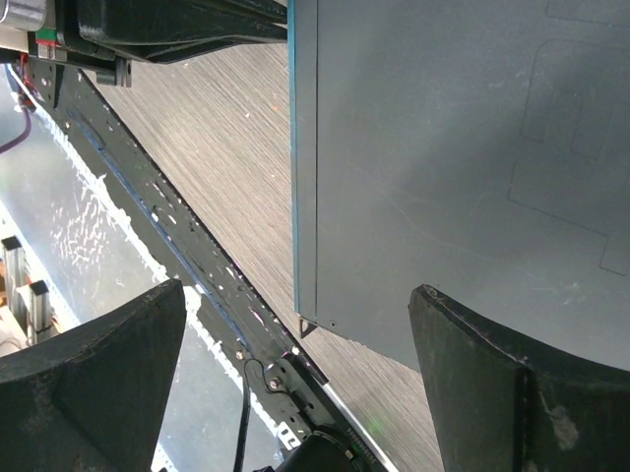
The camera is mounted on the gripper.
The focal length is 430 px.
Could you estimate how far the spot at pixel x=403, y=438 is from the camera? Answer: The depth is 33.2 centimeters.
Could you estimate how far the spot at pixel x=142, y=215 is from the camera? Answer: The depth is 47.3 centimeters.
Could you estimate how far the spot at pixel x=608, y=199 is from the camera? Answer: The depth is 15.9 centimeters.
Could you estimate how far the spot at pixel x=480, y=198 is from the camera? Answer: The depth is 18.9 centimeters.
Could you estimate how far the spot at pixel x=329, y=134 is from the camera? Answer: The depth is 22.9 centimeters.
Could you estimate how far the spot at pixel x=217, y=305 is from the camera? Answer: The depth is 43.5 centimeters.
